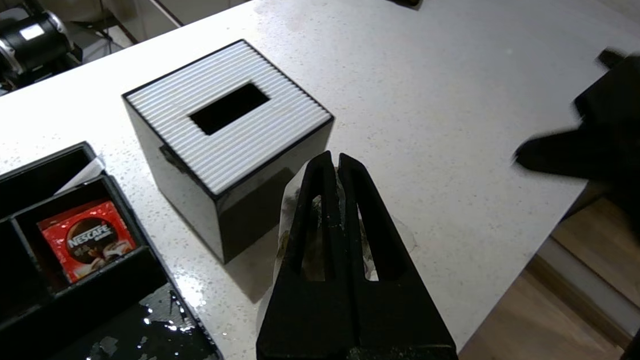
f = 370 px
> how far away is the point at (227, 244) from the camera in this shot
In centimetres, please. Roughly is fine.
About 36 cm
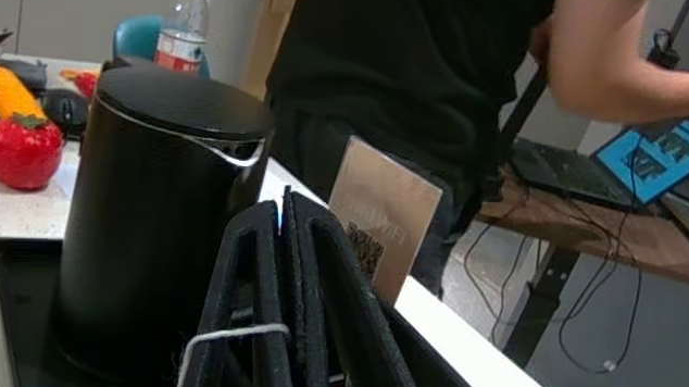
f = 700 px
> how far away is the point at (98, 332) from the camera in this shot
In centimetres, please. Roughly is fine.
About 44 cm
